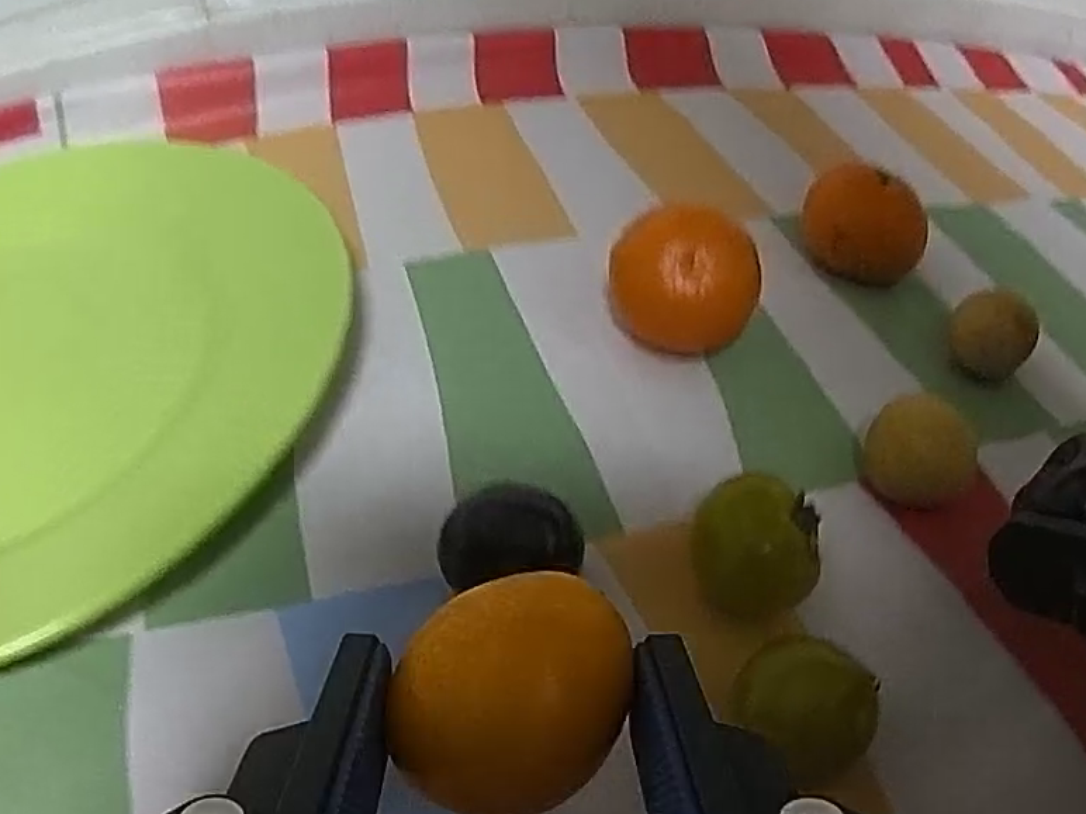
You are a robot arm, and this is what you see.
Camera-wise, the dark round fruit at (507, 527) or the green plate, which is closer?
dark round fruit
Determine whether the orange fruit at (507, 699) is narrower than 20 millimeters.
no
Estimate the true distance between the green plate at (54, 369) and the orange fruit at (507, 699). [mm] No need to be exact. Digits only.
180
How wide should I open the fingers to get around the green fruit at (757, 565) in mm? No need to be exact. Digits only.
25
